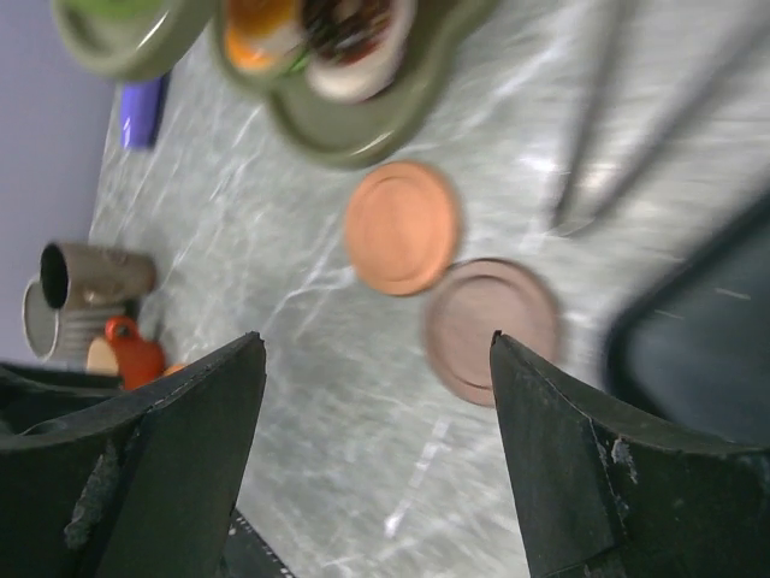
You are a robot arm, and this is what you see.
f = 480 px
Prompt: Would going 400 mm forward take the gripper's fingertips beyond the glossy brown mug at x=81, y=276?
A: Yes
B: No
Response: A

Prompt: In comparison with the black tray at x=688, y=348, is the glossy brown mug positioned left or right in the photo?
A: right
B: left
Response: B

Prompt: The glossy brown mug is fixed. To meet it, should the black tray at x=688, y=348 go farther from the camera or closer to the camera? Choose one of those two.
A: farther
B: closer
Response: A

